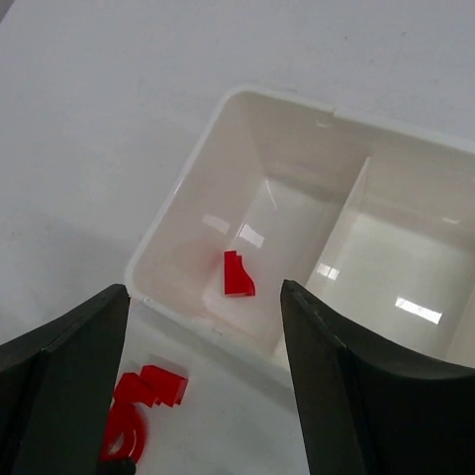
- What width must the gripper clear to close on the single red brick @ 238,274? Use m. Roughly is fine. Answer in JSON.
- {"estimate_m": 0.02}
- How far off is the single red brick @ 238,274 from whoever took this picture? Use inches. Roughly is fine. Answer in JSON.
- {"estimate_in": 11}
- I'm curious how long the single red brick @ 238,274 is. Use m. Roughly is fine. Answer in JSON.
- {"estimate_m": 0.03}
